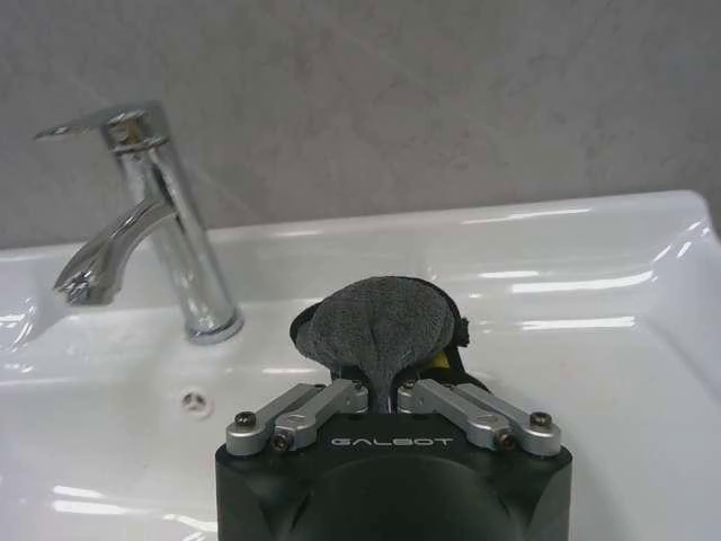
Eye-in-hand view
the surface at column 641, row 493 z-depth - 23.4 cm
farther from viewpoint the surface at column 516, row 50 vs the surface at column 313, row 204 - The surface at column 313, row 204
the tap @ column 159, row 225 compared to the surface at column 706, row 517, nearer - The surface at column 706, row 517
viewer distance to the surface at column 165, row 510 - 33.2 cm
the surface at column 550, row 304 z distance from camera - 34.0 cm
